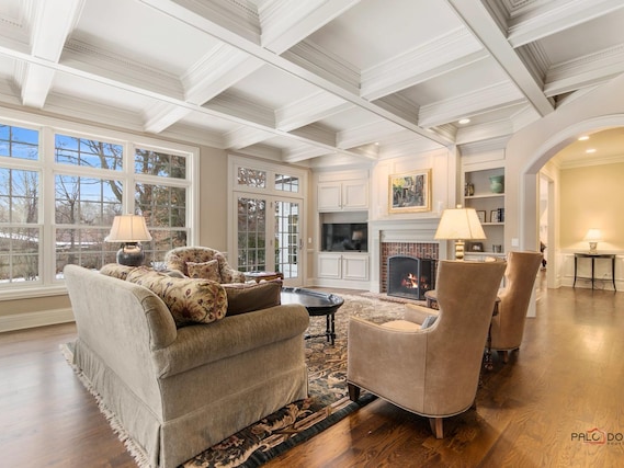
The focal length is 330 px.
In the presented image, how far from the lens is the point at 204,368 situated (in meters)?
1.76

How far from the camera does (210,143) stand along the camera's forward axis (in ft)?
18.7

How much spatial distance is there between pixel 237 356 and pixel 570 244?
8126 millimetres

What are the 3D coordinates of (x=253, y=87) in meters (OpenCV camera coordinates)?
(-0.67, -1.71, 3.89)

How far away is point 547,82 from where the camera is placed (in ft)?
11.0

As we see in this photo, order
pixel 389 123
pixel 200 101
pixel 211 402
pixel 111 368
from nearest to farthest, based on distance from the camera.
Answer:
pixel 211 402, pixel 111 368, pixel 200 101, pixel 389 123

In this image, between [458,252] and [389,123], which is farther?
[389,123]

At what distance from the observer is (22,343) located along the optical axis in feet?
11.8

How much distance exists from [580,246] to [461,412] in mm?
7210

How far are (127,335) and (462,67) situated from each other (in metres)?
3.45

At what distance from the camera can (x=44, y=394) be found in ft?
8.13

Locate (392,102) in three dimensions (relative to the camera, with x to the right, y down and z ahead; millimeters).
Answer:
(976, -1596, 3981)

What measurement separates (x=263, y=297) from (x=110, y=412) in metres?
1.26

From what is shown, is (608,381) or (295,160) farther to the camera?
(295,160)

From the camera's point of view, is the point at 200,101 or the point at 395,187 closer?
the point at 200,101

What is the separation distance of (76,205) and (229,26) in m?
3.55

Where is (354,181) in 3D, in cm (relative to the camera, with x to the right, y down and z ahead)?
(90, -110, 689)

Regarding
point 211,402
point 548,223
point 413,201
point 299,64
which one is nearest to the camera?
point 211,402

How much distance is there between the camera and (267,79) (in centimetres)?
369

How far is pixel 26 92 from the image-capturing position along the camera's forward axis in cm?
377

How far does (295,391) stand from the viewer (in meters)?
2.23

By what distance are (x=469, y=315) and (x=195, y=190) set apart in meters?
4.84

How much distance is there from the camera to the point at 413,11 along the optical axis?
97.6 inches
